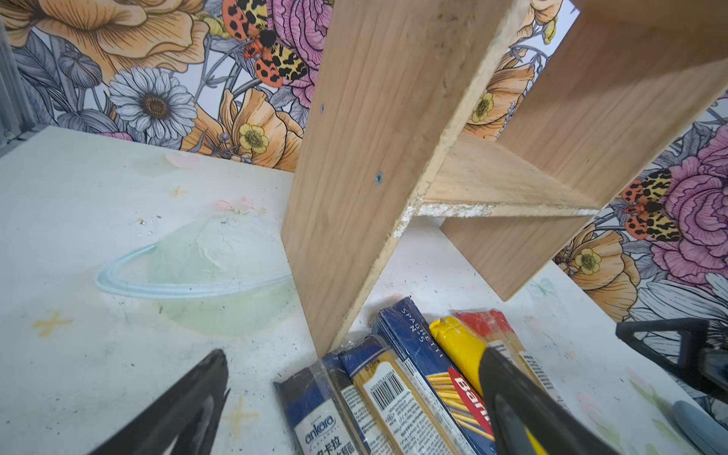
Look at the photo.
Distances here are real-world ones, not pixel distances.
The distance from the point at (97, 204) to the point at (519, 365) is 59.4 centimetres.
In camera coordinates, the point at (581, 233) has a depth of 72.2 centimetres.
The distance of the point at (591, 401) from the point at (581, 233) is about 49.2 centimetres.
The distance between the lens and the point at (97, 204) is 33.6 centimetres.
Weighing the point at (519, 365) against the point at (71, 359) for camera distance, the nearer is the point at (71, 359).
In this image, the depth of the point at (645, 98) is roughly 33.6 centimetres.
